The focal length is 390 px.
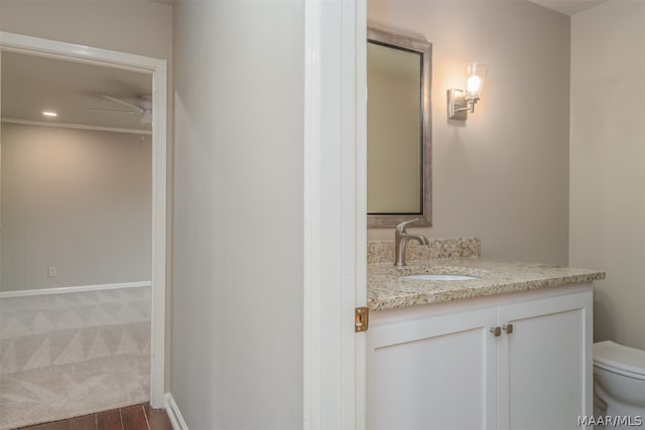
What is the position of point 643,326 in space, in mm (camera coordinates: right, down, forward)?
(1866, 650, 2287)

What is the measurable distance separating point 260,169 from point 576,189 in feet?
7.92

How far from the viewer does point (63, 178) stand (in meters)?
5.70

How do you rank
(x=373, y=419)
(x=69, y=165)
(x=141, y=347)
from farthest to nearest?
(x=69, y=165) → (x=141, y=347) → (x=373, y=419)

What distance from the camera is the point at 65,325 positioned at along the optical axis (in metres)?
4.04

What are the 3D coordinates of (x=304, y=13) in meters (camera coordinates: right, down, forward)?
(-0.04, -0.45, 0.87)

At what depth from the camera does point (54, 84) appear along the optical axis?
3.89 m

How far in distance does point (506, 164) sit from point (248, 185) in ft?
6.00

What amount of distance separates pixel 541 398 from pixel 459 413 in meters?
0.43

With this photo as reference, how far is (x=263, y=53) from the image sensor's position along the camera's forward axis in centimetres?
110

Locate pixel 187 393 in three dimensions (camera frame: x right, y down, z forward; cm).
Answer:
(-67, 88, 195)

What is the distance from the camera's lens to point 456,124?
2221 mm

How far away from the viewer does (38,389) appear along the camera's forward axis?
2.54 metres

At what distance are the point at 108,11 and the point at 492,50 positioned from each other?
222 cm

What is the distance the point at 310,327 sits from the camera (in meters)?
0.83

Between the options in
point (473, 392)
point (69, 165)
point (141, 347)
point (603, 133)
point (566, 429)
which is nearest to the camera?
point (473, 392)

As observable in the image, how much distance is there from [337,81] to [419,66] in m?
1.46

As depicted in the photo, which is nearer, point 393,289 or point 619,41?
point 393,289

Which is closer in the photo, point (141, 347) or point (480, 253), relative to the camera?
point (480, 253)

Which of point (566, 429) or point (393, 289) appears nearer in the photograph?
point (393, 289)

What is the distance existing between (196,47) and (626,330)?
2879 mm

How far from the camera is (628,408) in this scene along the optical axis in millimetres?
1835

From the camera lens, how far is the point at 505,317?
1330mm
